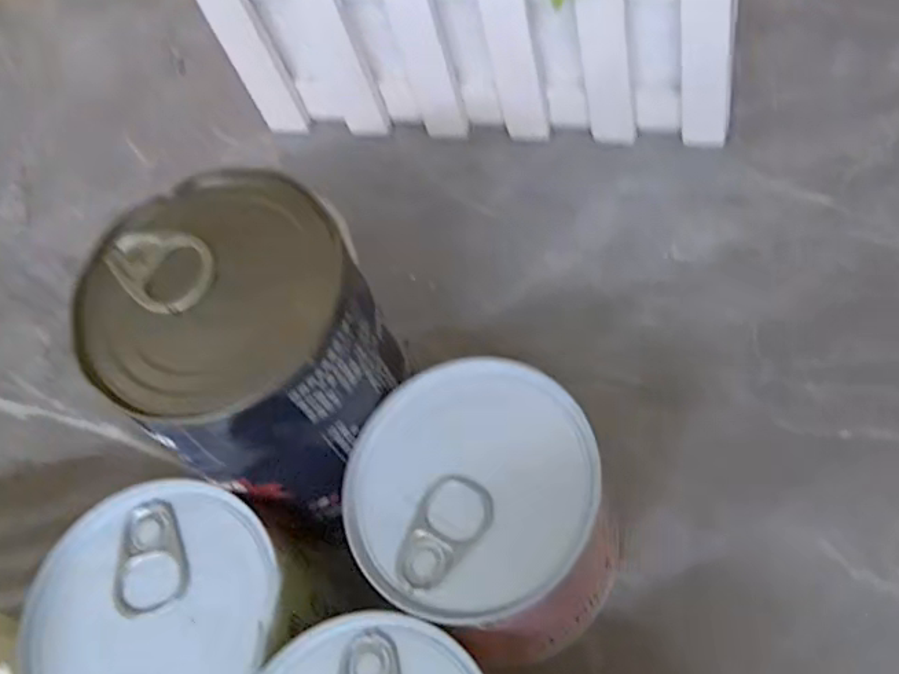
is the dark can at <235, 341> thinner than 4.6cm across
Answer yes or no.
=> No.
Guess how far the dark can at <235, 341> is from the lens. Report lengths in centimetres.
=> 24.1cm.
